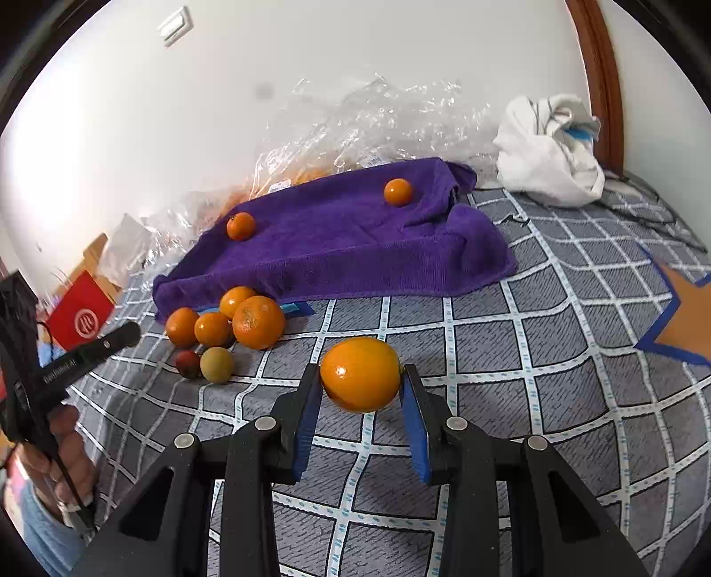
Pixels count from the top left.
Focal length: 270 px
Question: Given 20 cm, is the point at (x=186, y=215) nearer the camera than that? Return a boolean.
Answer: false

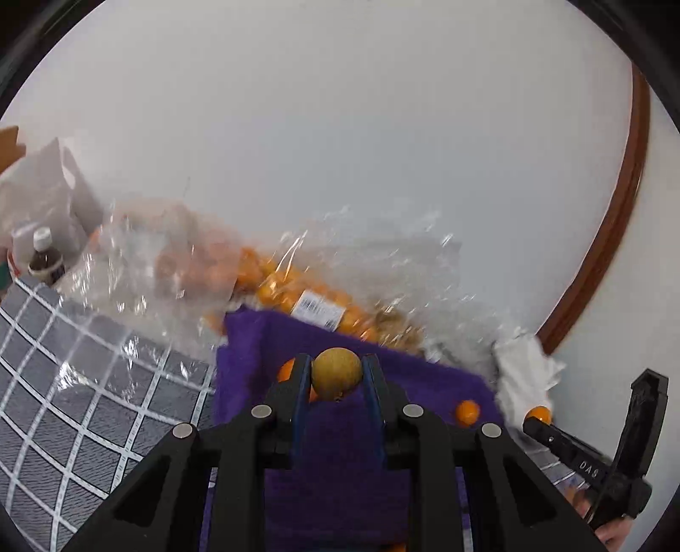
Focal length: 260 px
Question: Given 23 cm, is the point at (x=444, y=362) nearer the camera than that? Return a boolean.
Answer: false

